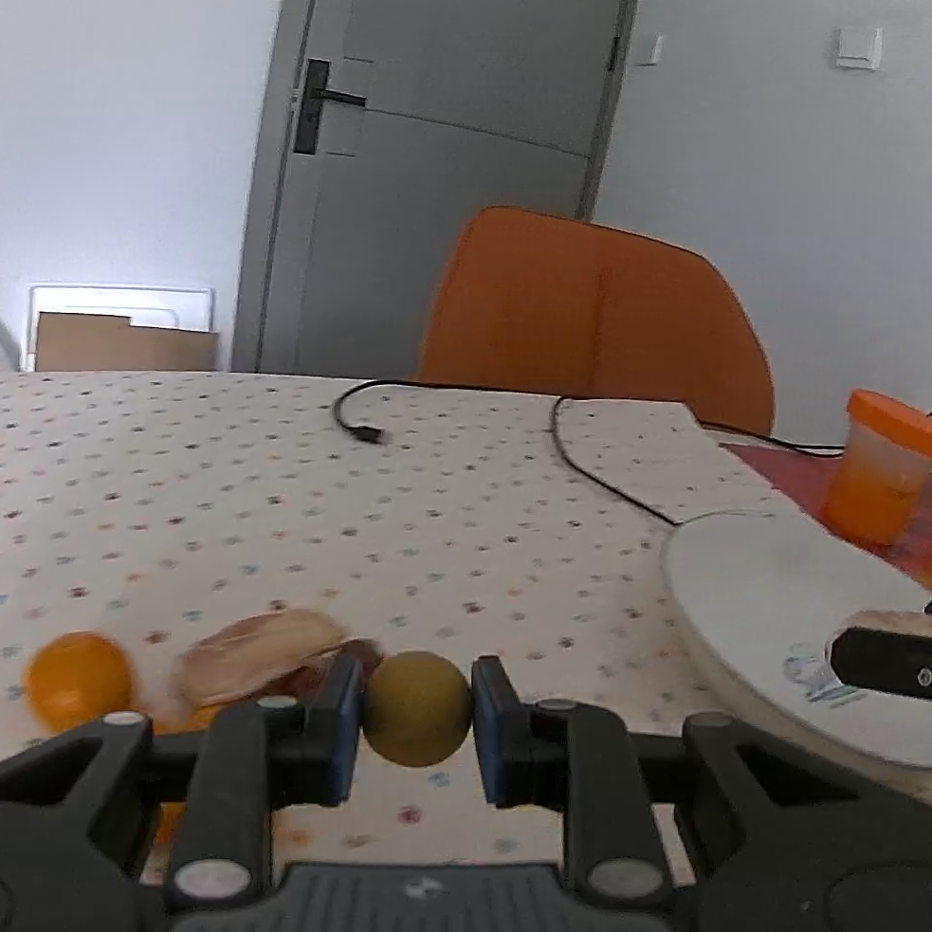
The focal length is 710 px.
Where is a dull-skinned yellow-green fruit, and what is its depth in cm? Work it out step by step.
Location: (417, 709)
Edges: (416, 651), (416, 768)
Size in pixels = 768 - 651 = 117 px
Physical size ≈ 2.4 cm
Distance = focal length × physical size / size in pixels = 710 × 2.4 / 117 = 14.6 cm
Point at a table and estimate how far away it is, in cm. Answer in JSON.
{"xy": [68, 480], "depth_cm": 35.6}
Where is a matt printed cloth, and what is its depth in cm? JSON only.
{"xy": [201, 489], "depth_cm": 37.1}
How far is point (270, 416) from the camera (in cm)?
47.6
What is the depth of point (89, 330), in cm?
149.3
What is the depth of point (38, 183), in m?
1.352
